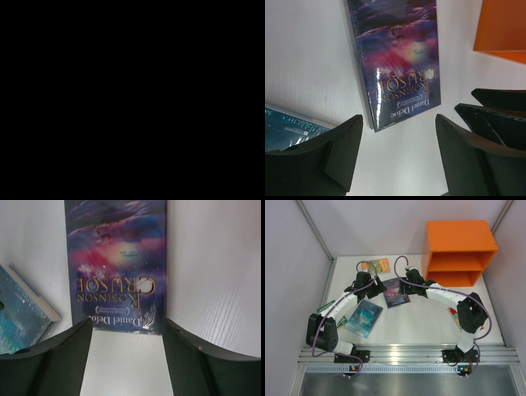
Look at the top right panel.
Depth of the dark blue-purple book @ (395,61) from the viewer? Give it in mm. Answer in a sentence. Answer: The camera is separated from the dark blue-purple book @ (395,61) by 245 millimetres.
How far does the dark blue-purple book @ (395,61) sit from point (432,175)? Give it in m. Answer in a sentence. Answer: Taking depth into account, point (432,175) and the dark blue-purple book @ (395,61) are 0.302 metres apart.
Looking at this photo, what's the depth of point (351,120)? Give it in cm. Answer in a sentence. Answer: From the viewpoint of this photo, point (351,120) is 12.7 centimetres away.
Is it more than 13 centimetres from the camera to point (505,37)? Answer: Yes
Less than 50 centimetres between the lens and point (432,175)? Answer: Yes
